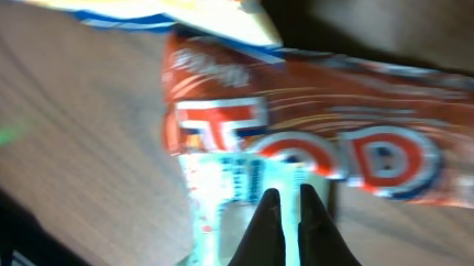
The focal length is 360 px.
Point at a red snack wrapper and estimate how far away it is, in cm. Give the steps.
Pixel: (433, 137)
Endpoints: (388, 198), (408, 68)
Span in the image = sqrt((408 - 388)^2 + (198 - 68)^2) = 132 px
Real span: about 4.7 cm
Depth = focal length * real span / span in the image = 360 * 4.7 / 132 = 12.8 cm
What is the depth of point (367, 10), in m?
0.134
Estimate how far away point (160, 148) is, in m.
0.200
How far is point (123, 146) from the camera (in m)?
0.210
